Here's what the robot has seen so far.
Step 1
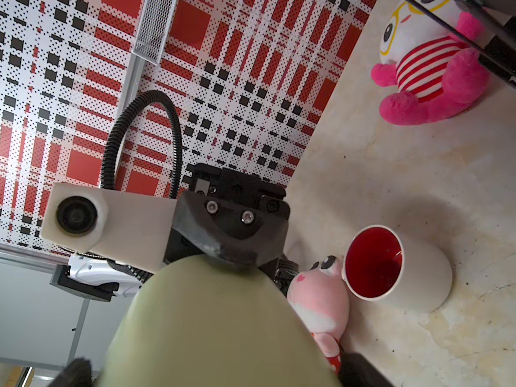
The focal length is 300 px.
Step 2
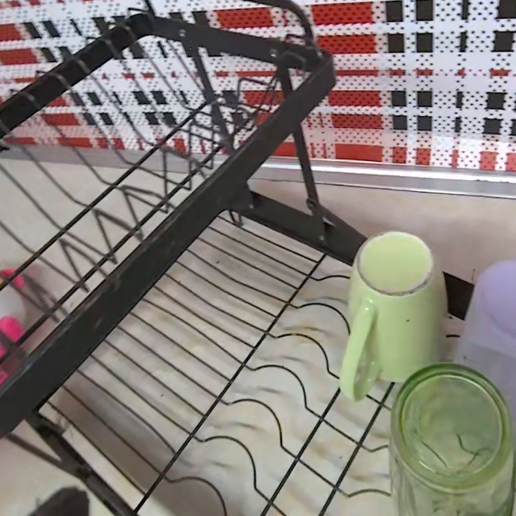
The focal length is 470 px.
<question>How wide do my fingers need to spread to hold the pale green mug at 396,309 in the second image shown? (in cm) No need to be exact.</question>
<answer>8</answer>
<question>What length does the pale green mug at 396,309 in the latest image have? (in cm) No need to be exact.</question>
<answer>12</answer>
